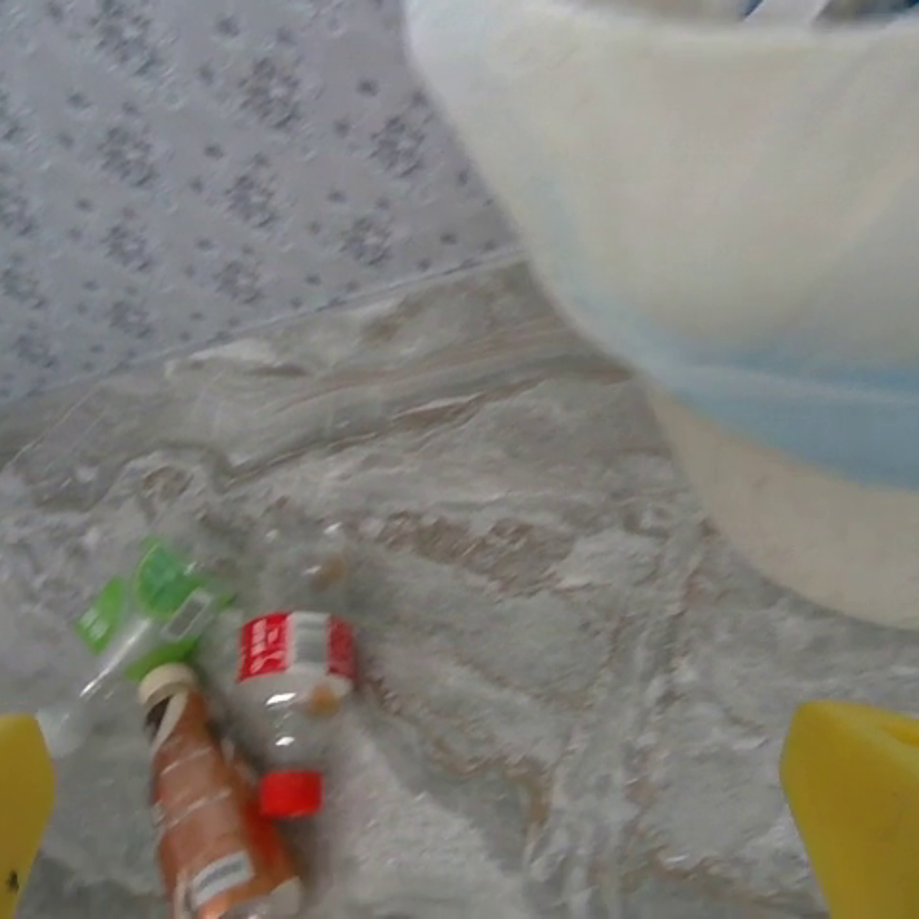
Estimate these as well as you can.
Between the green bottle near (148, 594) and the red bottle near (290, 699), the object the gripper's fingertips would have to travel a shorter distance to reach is the red bottle.
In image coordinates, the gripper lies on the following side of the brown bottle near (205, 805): right.
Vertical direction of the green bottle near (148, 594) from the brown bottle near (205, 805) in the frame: up
